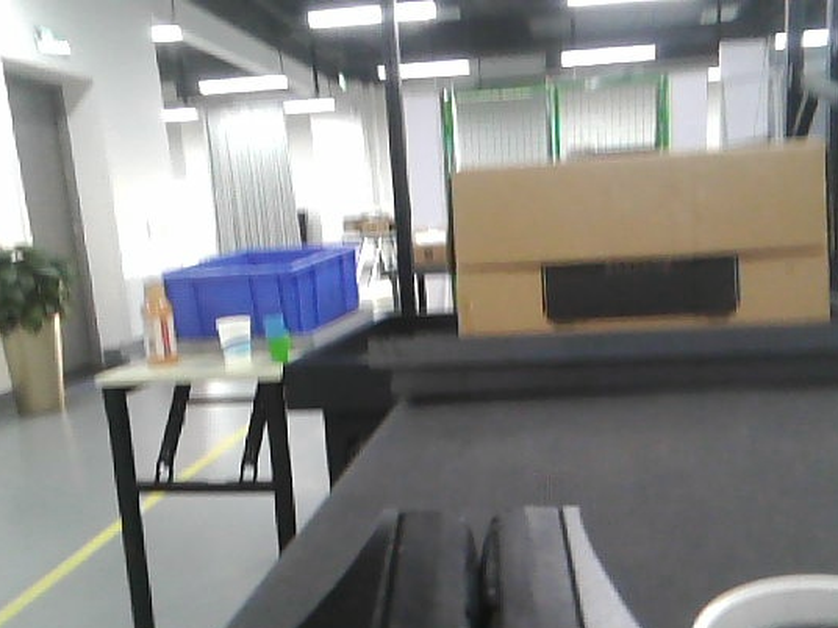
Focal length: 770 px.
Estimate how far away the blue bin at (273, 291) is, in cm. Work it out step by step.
True size ≈ 46.5 cm
Edges: (169, 299), (356, 285)
Size in the image = sqrt((356 - 169)^2 + (299 - 285)^2) = 188 px
Distance = focal length * true size / size in the image = 770 * 46.5 / 188 = 190.5 cm
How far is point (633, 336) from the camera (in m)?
1.017
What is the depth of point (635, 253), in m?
1.047
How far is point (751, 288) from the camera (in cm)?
102.7
